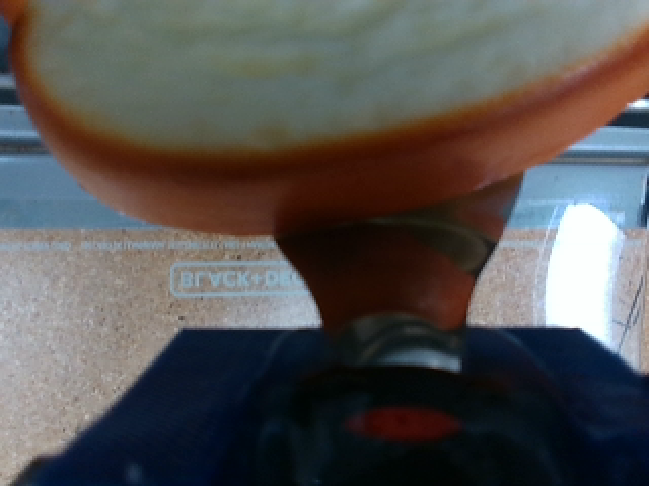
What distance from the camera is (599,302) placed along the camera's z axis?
0.296 metres

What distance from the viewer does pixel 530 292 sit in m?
0.289

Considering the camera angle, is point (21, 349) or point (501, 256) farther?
point (501, 256)

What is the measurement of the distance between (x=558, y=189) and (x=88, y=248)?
18.2 cm

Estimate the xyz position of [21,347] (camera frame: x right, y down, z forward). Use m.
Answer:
(-0.124, 0.042, 0.246)

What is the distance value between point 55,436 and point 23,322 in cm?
4.7

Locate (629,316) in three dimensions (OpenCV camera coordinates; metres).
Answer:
(0.141, 0.036, 0.299)

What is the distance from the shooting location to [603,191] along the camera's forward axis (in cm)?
21.7

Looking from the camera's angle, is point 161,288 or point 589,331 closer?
point 161,288

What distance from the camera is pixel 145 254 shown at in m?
0.256

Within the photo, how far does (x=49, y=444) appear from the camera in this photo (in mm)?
248

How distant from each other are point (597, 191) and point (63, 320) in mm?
208

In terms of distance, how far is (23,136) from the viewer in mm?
171

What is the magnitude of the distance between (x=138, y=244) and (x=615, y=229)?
0.184 metres

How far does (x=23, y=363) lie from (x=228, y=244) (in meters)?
0.092

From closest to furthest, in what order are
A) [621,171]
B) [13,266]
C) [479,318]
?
[621,171]
[13,266]
[479,318]

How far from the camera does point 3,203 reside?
18.3cm

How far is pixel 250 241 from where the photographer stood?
265mm

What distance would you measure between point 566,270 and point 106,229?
0.206 metres

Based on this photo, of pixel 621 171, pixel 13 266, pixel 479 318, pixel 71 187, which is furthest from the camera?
pixel 479 318

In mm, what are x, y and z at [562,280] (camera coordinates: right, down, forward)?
(107, 18, 292)

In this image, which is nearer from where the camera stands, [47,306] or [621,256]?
[47,306]

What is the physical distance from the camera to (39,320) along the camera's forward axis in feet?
0.813
